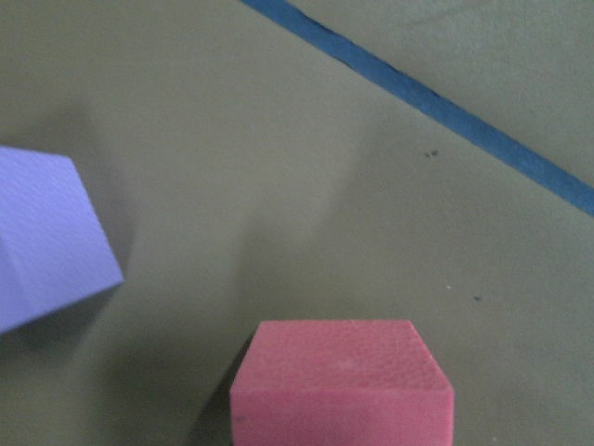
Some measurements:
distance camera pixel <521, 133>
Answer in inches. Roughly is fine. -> Its depth is about 7 in.
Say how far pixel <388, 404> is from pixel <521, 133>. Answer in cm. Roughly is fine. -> approx 13 cm
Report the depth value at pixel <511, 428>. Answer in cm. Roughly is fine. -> It's roughly 19 cm from the lens.
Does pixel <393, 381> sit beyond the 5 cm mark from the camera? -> yes
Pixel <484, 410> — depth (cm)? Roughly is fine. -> Maybe 19 cm.
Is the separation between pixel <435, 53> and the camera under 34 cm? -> yes
